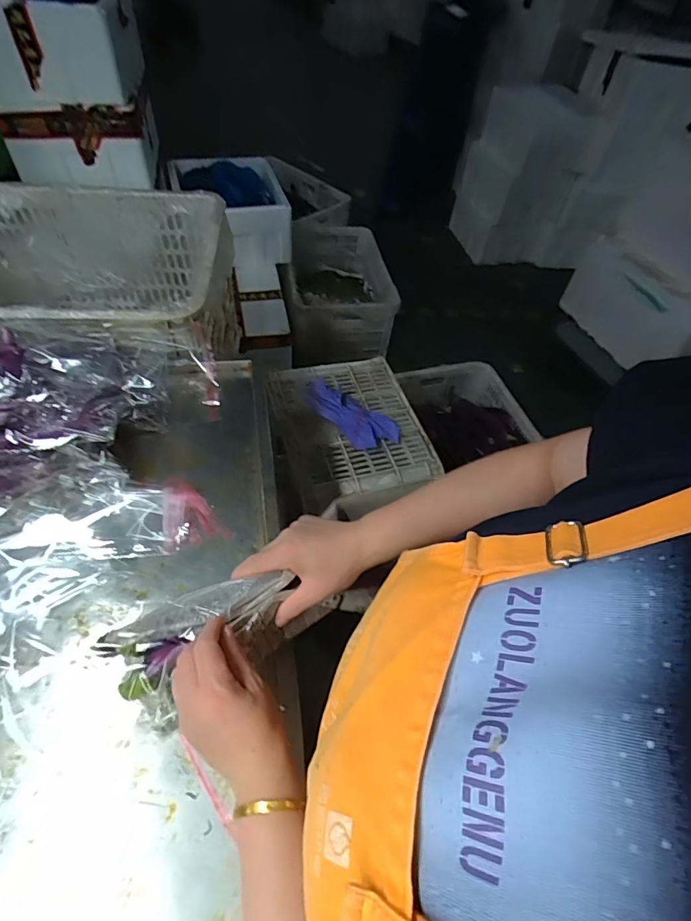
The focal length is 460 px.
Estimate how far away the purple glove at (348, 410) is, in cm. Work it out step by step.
Edge pixels: (307, 389), (400, 441)
Actual size ≈ 24.1 cm
Size in pixels = √((400 - 307)² + (441 - 389)²) = 107 px
Depth = focal length · actual size / size in pixels = 460 · 24.1 / 107 = 103.6 cm
